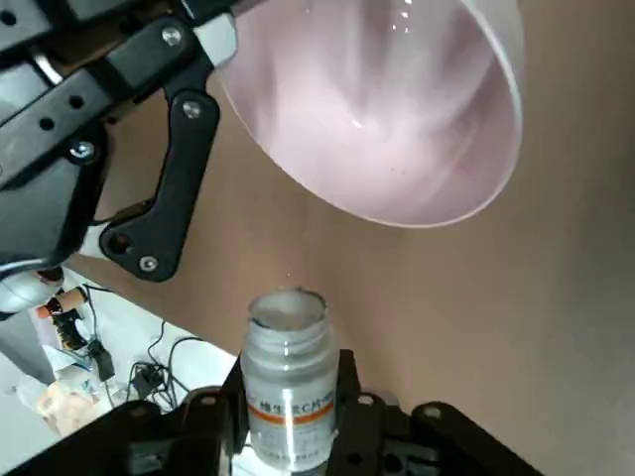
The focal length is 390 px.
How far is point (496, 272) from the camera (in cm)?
34.1
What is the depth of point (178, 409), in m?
0.106
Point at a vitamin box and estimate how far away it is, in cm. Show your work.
Pixel: (290, 372)
Opposite edges: (242, 378), (336, 383)
Size in pixels = √((336 − 242)² + (383 − 378)²) = 94 px
Physical size ≈ 3.1 cm
Depth = focal length × physical size ÷ size in pixels = 390 × 3.1 ÷ 94 = 12.9 cm
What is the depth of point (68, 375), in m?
1.024
